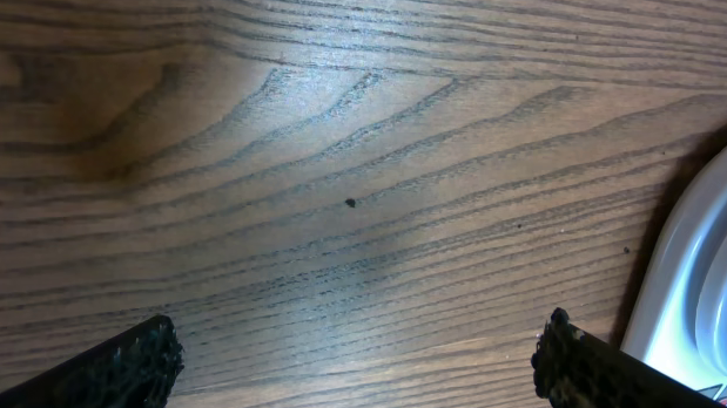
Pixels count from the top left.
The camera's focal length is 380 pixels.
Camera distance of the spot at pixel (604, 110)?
6.4 inches
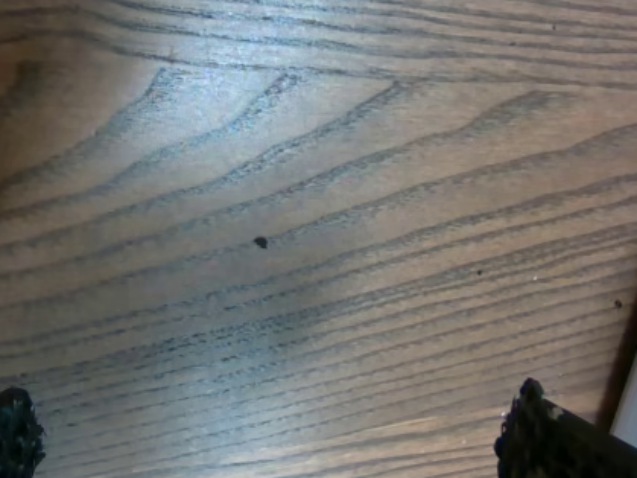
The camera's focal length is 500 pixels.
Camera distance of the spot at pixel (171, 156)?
4.9 inches
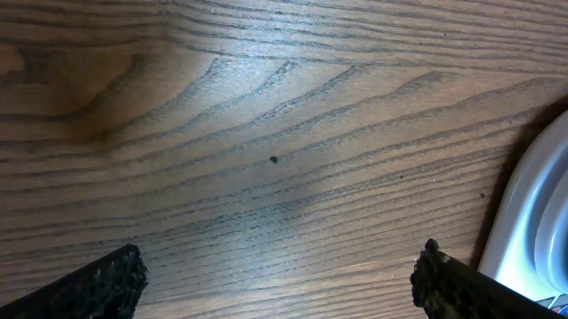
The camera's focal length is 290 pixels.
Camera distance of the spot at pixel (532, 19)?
6.4 inches
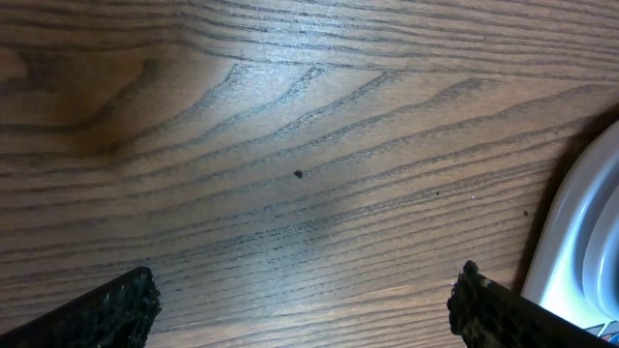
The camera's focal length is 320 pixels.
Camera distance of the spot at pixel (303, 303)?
6.5 inches
